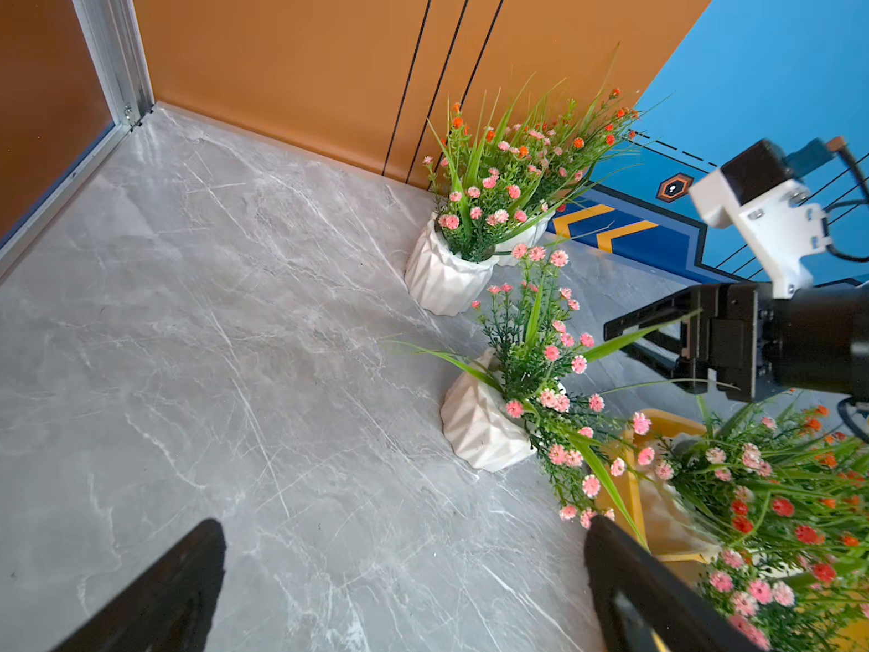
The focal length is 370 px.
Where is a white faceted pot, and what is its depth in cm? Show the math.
Pixel: (446, 282)
Edge pixels: (413, 250), (479, 294)
Span in pixels = sqrt((479 - 413)**2 + (294 - 250)**2) = 79 px
Actual span ~ 8.4 cm
Depth = focal length * actual span / span in pixels = 370 * 8.4 / 79 = 39.3 cm
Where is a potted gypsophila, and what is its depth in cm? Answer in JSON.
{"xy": [505, 176], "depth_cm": 32.9}
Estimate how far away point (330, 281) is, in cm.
41.2
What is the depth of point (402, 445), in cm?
34.2
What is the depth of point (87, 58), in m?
0.421
